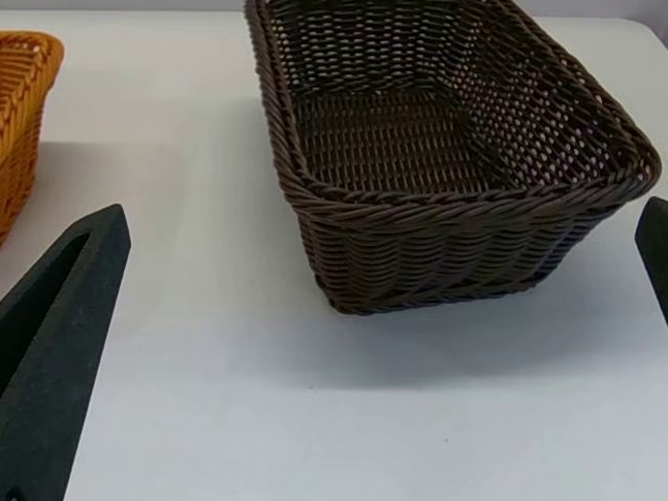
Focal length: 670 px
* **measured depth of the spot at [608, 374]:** 39.8 cm
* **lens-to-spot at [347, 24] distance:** 56.6 cm
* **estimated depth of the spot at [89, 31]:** 72.5 cm
